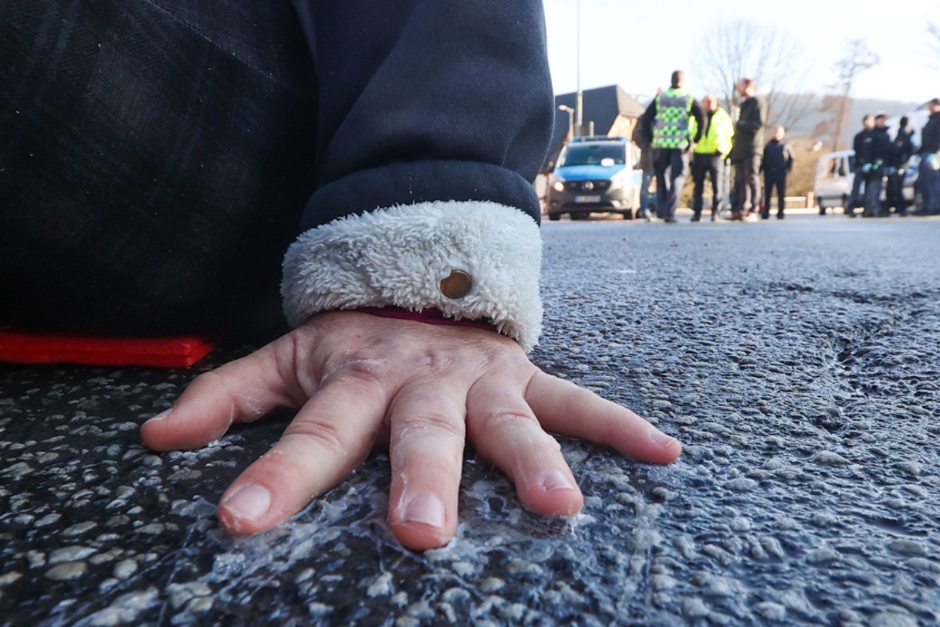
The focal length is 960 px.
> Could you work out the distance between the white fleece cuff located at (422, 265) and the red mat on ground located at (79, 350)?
Around 20.0 centimetres.
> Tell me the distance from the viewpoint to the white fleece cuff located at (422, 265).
Around 45.6 centimetres.
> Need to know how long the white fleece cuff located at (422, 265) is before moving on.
Around 12.2 centimetres.
